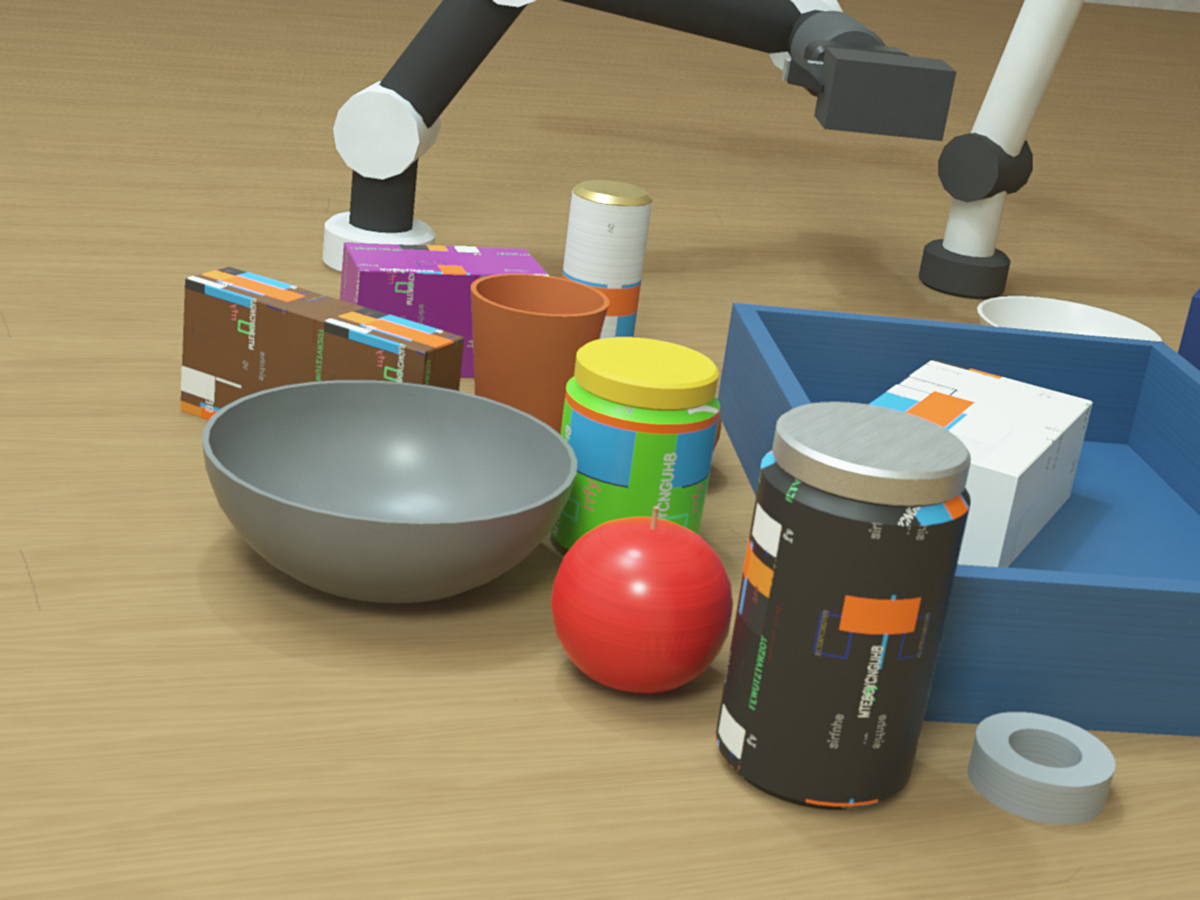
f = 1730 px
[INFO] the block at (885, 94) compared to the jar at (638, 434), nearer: jar
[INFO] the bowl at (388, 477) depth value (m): 0.94
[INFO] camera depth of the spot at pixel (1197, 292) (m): 1.22
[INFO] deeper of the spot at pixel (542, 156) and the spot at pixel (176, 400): spot at pixel (542, 156)
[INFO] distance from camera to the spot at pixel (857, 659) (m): 0.69
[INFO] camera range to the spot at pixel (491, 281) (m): 1.05
